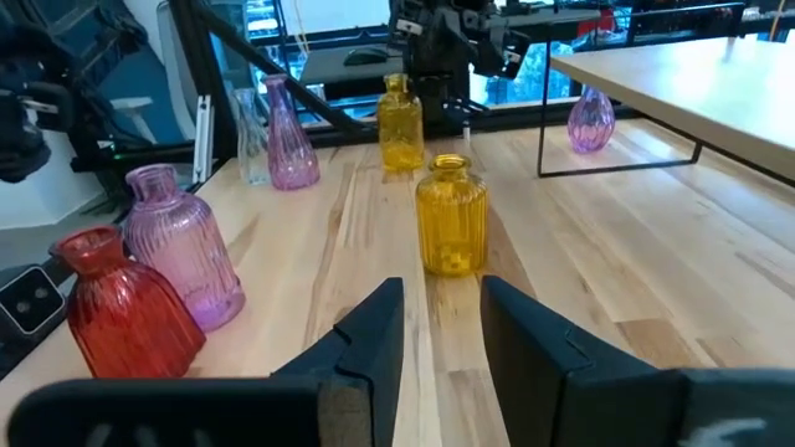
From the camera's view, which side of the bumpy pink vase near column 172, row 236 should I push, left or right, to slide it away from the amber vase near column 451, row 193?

right

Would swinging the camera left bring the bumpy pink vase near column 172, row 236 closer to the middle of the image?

yes

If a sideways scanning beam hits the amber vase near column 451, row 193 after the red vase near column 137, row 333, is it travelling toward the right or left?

right

